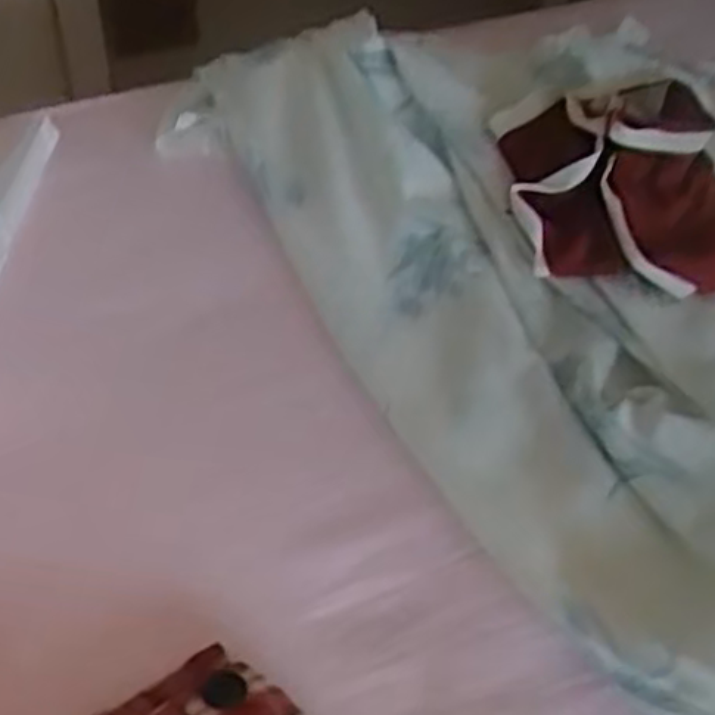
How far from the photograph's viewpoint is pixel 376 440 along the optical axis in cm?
58.1

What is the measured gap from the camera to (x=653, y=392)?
56.4 centimetres

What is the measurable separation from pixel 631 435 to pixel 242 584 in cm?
21.9

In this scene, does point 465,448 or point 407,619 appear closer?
point 407,619

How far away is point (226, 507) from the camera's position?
0.549 m

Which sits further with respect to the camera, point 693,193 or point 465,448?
point 693,193

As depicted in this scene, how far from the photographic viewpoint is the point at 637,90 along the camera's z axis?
2.345ft

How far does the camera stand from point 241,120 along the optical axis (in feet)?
2.350

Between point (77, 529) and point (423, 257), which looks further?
point (423, 257)

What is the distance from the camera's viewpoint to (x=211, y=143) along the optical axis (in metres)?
0.709

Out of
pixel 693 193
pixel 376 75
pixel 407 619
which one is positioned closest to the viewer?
pixel 407 619

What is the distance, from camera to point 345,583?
53.0 centimetres

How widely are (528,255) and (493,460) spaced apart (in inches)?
5.33

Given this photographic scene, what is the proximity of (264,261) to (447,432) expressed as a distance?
160mm

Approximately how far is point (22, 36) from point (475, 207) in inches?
22.41

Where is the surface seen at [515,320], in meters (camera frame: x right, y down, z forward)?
(0.094, -0.022, 0.615)

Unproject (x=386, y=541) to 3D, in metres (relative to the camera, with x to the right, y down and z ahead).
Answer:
(0.016, 0.098, 0.544)

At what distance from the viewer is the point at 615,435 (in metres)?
0.547

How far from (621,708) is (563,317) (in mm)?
227

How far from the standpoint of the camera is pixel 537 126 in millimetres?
688

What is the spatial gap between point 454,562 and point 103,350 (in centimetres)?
24.0

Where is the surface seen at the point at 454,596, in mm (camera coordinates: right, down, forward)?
(50, 123, 526)

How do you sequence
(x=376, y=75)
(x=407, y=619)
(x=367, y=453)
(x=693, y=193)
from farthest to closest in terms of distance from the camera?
1. (x=376, y=75)
2. (x=693, y=193)
3. (x=367, y=453)
4. (x=407, y=619)
